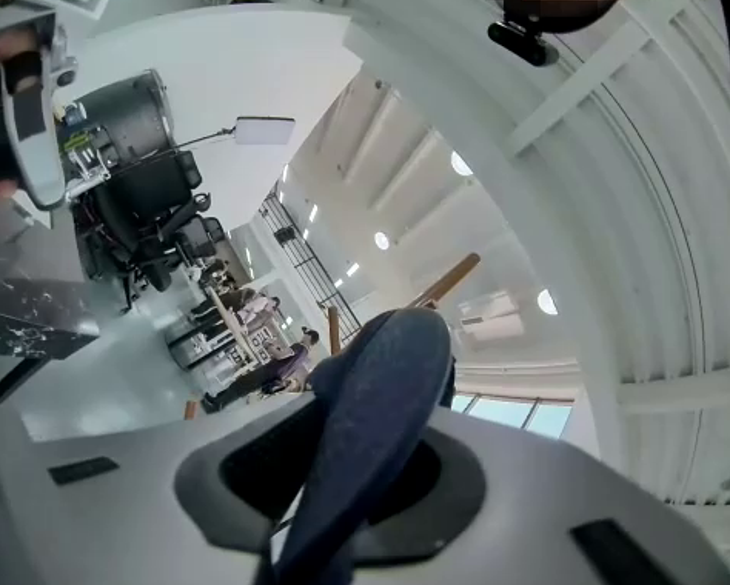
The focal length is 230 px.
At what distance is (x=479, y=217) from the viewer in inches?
170.00

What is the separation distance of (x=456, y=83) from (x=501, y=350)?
4795mm

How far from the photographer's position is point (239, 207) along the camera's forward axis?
327.1cm

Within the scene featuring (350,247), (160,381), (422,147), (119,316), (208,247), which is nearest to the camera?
(119,316)

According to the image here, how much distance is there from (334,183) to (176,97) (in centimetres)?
519.1

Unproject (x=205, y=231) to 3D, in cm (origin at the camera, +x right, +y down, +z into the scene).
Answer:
(-160.8, -61.6, 198.7)

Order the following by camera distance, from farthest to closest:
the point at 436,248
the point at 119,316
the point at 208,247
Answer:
the point at 436,248
the point at 208,247
the point at 119,316

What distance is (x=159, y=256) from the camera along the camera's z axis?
1420 millimetres

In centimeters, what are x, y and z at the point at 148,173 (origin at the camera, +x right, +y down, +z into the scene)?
(-155.6, -87.3, 114.4)

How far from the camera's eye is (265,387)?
236.9 cm

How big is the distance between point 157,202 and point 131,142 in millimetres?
536

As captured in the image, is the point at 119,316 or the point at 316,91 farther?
the point at 316,91

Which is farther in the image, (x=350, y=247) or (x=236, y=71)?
(x=350, y=247)

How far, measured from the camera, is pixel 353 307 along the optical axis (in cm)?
649.5

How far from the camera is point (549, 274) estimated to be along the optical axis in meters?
1.185

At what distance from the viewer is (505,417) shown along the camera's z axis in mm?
3645

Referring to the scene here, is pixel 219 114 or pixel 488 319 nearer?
pixel 219 114

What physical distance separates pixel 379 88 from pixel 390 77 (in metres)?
4.099

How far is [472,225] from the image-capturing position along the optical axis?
4.529 metres

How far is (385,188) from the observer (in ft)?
17.547

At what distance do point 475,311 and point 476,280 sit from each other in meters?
0.687

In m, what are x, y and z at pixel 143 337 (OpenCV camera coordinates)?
(-2.001, 0.453, 1.569)

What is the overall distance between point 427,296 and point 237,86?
2.472m
